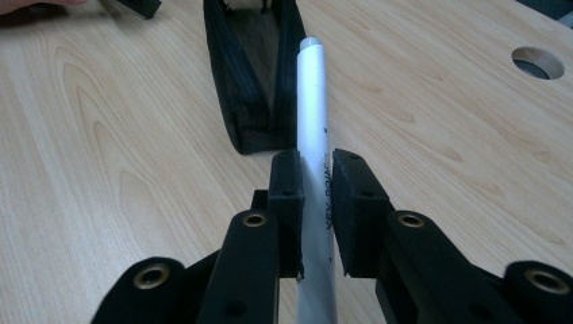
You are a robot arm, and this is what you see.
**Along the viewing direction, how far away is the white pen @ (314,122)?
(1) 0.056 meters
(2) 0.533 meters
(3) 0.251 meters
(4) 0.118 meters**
4

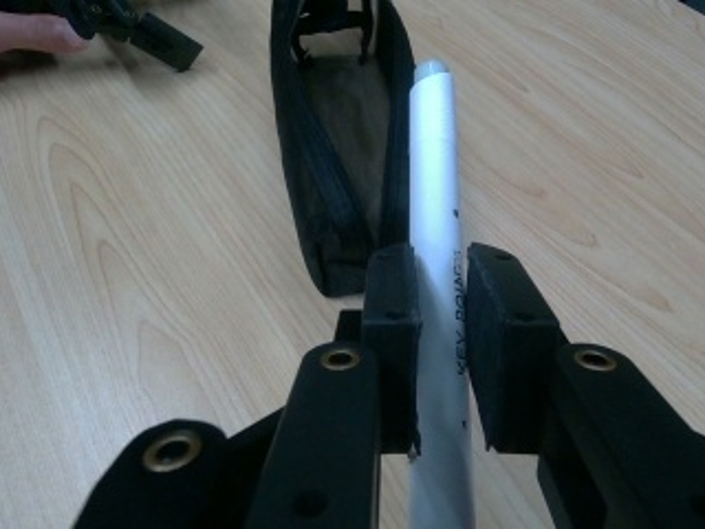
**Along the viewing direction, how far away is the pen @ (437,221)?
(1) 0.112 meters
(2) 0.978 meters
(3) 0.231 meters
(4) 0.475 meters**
1

